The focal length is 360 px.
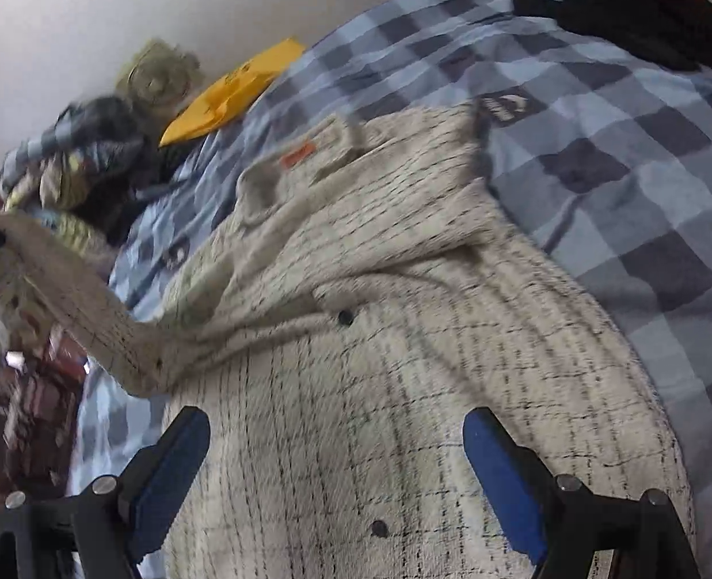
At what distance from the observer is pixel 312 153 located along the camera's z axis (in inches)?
19.40

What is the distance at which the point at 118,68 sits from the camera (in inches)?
51.20

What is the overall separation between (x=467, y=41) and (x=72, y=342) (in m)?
2.364

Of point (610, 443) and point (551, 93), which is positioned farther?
point (551, 93)

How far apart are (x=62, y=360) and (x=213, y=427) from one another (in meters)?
2.056

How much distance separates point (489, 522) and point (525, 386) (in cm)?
9.5

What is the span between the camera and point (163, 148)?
827 millimetres

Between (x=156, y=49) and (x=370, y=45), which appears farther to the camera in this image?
(x=156, y=49)

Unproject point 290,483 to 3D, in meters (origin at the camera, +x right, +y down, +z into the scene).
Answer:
(-0.055, 0.167, 0.270)

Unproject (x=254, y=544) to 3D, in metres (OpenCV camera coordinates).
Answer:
(-0.093, 0.237, 0.256)

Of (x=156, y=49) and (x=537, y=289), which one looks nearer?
(x=537, y=289)

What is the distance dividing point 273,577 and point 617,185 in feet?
1.539

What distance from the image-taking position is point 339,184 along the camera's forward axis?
403 millimetres

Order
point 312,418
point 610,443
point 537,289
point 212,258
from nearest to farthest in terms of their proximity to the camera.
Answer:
point 610,443 < point 537,289 < point 312,418 < point 212,258

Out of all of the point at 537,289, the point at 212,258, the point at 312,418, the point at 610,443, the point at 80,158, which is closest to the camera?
the point at 610,443

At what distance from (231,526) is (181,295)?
0.309 metres

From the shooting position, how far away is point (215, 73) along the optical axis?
4.889 ft

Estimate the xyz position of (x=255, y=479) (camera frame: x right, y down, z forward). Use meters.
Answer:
(-0.093, 0.176, 0.286)

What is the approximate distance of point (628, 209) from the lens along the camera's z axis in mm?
232

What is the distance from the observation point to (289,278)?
341 millimetres

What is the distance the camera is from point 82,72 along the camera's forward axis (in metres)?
1.225

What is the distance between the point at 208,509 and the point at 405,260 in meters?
0.317

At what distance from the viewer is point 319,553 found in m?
0.226
